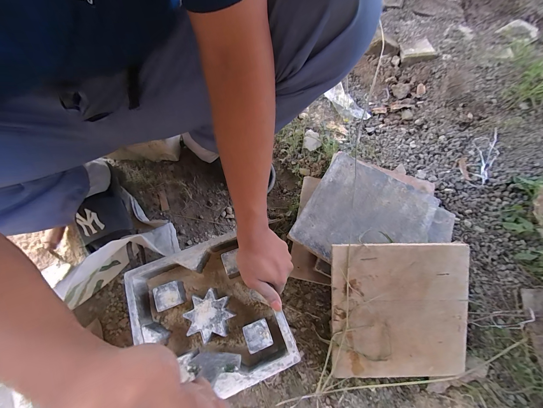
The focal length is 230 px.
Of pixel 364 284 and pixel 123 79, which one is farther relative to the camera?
pixel 364 284

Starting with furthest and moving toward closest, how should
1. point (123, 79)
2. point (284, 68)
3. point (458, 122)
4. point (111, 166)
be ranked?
point (458, 122) → point (111, 166) → point (123, 79) → point (284, 68)

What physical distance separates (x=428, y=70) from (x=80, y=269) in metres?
1.035

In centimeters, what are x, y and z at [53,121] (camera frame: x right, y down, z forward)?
(-33.3, -12.6, 35.1)

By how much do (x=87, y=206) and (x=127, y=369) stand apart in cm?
47.6

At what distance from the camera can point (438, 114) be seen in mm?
686

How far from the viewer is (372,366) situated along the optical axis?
431 mm

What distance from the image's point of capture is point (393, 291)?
0.417 metres

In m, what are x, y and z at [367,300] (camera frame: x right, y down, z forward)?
(0.175, 0.175, 0.419)

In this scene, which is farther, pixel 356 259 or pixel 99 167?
pixel 99 167

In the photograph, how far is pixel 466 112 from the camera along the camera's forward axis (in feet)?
2.178

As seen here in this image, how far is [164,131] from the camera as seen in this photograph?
0.422 meters

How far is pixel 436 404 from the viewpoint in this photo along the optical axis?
16.86 inches

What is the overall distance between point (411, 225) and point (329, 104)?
0.432 meters

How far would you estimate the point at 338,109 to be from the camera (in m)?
0.703

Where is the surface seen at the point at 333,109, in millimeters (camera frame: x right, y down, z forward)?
(189, -289, 706)

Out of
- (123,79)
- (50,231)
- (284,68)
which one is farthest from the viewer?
(50,231)

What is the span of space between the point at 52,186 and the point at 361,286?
0.611 m

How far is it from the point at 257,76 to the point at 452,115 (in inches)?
27.86

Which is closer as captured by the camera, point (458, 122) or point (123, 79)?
point (123, 79)

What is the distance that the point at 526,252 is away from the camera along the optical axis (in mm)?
517

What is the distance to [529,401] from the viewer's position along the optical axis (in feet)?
1.363

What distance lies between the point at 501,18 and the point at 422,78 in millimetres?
452
